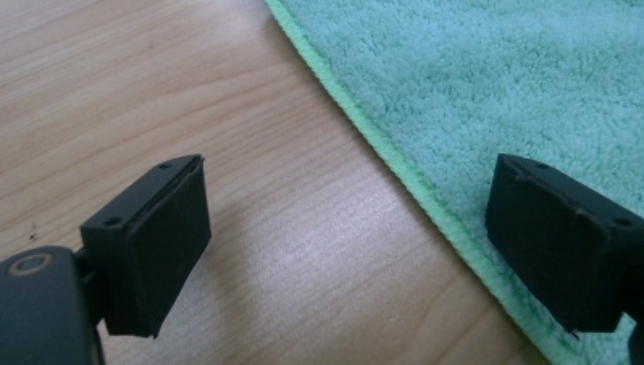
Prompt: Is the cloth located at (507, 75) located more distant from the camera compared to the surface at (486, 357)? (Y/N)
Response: Y

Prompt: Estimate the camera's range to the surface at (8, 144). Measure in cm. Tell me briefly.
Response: The range from the camera to the surface at (8, 144) is 12.5 cm.

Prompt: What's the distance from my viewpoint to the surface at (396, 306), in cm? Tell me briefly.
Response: The camera sees the surface at (396, 306) at a depth of 9.5 cm.

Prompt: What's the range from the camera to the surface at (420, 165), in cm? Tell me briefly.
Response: The surface at (420, 165) has a depth from the camera of 10.7 cm.

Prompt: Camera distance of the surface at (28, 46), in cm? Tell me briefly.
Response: From the viewpoint of this photo, the surface at (28, 46) is 14.4 cm away.

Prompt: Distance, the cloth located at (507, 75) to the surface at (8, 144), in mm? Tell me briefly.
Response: The straight-line distance between the cloth located at (507, 75) and the surface at (8, 144) is 172 mm.

